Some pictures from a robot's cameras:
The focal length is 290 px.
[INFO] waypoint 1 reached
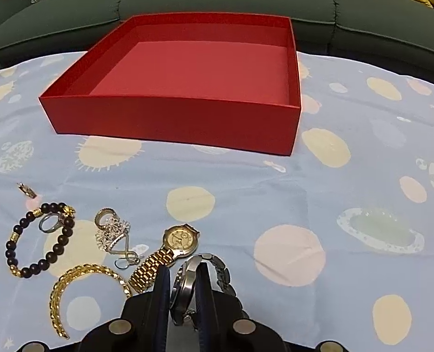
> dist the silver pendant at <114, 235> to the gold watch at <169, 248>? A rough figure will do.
They're about 44 mm apart.
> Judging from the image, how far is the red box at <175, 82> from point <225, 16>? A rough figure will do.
I get 145 mm.
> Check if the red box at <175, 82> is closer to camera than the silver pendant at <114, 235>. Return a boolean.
false
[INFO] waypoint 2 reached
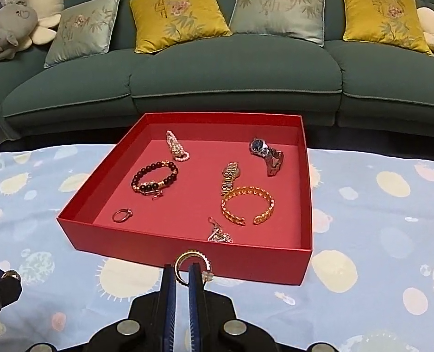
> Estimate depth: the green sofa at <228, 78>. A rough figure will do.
I'd estimate 864 mm.
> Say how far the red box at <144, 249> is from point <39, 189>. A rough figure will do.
Close to 257 mm.
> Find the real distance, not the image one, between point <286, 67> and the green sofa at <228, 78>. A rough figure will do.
roughly 189 mm
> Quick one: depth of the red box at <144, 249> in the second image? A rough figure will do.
Looks like 247 mm.
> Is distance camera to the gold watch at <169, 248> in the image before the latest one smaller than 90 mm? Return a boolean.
false
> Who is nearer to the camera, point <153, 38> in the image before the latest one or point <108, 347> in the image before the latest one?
Point <108, 347> in the image before the latest one is the nearer one.
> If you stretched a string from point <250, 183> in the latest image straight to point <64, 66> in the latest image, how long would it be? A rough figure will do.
It comes to 1175 mm.
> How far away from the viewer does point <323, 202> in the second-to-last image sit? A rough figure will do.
Approximately 204 mm.
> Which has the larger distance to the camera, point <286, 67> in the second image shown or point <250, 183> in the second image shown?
The farther one is point <286, 67> in the second image shown.
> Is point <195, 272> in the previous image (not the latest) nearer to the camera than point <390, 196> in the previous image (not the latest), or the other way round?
It looks like point <195, 272> in the previous image (not the latest) is nearer.
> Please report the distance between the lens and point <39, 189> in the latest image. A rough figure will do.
Roughly 385 mm.
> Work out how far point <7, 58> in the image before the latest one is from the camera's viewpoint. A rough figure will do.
Maybe 950 mm.
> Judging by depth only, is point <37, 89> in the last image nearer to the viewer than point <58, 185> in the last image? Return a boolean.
false
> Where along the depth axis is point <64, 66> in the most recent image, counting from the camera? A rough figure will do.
Roughly 1114 mm from the viewpoint.
